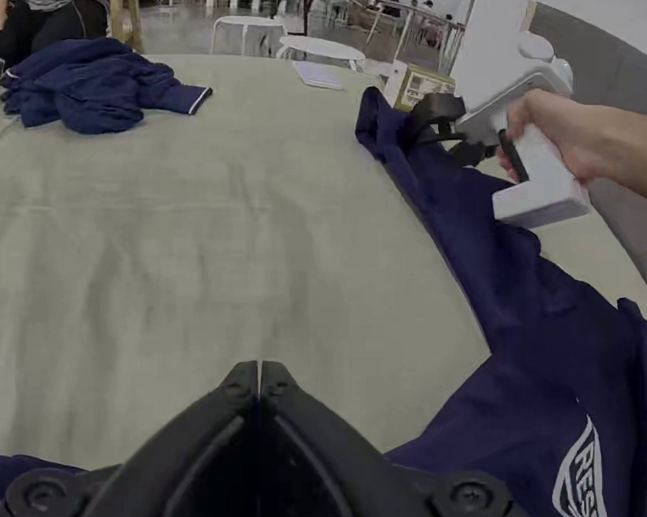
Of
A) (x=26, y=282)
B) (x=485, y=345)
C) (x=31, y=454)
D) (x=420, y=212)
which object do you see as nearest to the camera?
(x=31, y=454)

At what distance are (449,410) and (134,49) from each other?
1.45 meters

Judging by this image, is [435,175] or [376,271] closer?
[376,271]

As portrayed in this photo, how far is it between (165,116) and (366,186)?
256mm

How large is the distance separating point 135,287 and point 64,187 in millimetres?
141

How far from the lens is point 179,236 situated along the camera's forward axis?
0.21m

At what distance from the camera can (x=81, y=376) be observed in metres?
0.13

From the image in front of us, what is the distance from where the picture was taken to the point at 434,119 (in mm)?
325

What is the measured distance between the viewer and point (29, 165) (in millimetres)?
210

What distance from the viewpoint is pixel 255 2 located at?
5096mm

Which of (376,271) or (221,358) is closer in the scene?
(221,358)

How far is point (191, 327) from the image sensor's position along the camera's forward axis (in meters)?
0.17

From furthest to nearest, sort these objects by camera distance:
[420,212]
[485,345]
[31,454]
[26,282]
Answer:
1. [420,212]
2. [485,345]
3. [26,282]
4. [31,454]

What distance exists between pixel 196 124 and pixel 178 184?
0.401ft

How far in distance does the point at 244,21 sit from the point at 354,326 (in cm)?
148.1

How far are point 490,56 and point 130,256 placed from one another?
4.299 feet

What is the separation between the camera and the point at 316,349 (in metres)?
0.18

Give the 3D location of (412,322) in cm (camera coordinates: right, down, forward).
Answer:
(6.4, 4.5, 21.7)

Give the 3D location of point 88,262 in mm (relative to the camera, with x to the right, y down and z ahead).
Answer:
(-158, 5, 172)

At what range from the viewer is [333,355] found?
0.18 meters

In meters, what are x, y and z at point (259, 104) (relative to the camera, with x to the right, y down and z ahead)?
(-0.084, -0.218, 0.398)

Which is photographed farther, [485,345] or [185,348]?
[485,345]

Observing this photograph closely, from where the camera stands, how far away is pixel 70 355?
131mm
